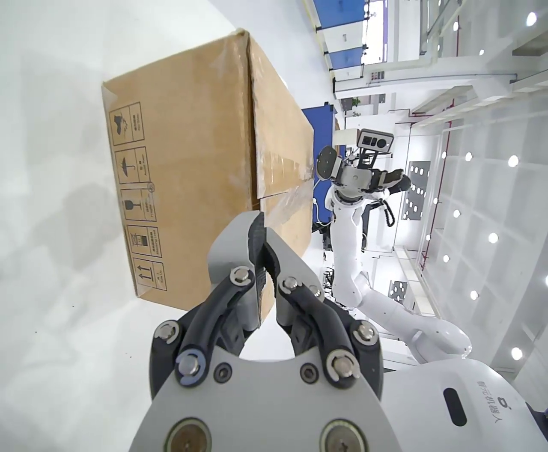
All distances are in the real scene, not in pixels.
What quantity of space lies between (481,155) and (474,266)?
8.640ft

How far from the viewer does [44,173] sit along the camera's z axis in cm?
15.8

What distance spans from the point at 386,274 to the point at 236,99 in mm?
7856

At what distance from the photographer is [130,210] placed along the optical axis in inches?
8.40

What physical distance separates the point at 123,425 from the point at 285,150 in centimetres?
38.2

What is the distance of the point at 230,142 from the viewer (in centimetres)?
15.6

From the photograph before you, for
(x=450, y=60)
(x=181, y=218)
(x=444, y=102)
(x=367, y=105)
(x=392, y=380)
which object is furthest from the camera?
(x=367, y=105)

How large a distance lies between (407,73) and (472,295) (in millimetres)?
5624

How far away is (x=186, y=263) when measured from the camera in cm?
20.2

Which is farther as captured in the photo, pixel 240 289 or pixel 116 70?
pixel 116 70

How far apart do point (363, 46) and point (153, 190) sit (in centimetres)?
635.7

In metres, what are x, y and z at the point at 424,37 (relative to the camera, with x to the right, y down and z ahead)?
(3.831, -4.616, 4.399)

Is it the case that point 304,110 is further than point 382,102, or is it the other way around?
point 382,102

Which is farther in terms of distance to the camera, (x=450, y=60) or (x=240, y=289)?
(x=450, y=60)

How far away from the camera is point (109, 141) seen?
0.20 metres

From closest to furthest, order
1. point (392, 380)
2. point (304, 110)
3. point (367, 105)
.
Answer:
point (392, 380)
point (304, 110)
point (367, 105)

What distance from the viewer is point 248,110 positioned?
0.15 m

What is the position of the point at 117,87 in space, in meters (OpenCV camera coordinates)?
(-0.140, -0.136, 0.184)

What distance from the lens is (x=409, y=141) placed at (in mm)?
6585

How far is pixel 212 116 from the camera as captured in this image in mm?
156

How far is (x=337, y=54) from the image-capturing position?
4696 mm

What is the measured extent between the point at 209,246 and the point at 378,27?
7.27m

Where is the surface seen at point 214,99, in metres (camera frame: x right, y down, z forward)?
(-0.038, -0.099, 0.152)
